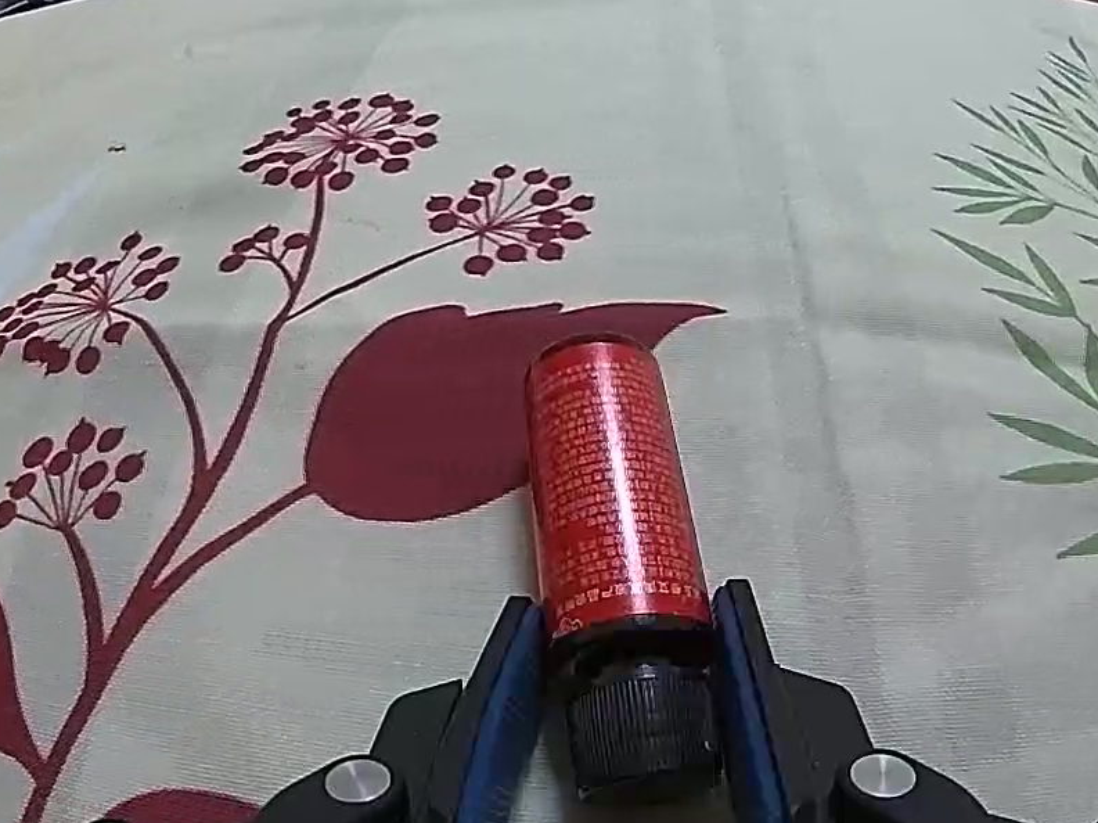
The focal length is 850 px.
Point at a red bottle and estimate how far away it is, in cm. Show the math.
Location: (616, 543)
Endpoints: (540, 576), (700, 562)
Span in the image = √((700 - 540)² + (576 - 562)²) = 161 px
Real span ≈ 2.2 cm
Distance = focal length × real span / span in the image = 850 × 2.2 / 161 = 11.6 cm
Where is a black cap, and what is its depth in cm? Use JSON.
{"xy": [640, 725], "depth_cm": 10.1}
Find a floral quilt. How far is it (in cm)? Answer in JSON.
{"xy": [71, 462], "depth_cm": 15.0}
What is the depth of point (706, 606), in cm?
11.1
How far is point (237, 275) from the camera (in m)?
0.19
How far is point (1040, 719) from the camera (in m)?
0.12
